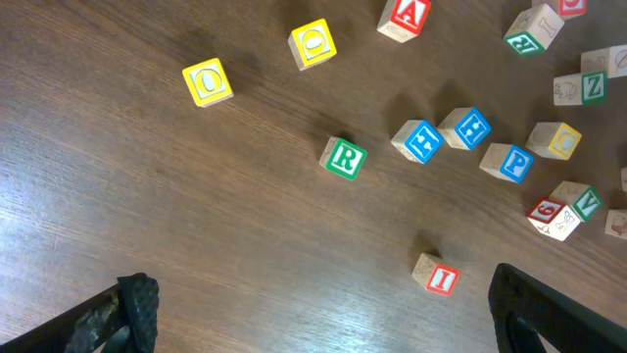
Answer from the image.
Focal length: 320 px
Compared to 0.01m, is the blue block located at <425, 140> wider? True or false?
true

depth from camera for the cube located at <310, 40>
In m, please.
~0.262m

